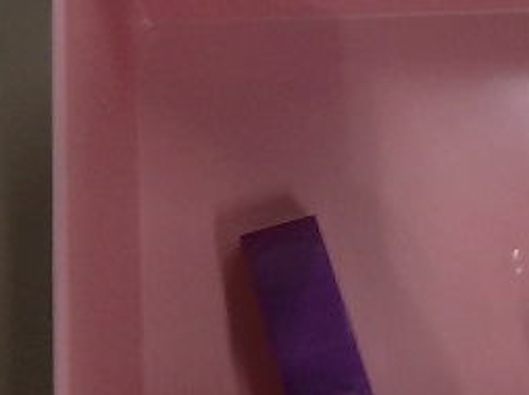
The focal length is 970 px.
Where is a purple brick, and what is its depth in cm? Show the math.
Position in the image: (307, 325)
Edge pixels: (277, 361), (355, 338)
Size in the image = √((355 - 277)² + (361 - 338)²) = 81 px
True size ≈ 3.2 cm
Depth = focal length · true size / size in the image = 970 · 3.2 / 81 = 38.3 cm
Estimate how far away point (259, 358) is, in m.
0.40
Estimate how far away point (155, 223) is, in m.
0.41
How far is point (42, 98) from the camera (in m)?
0.43
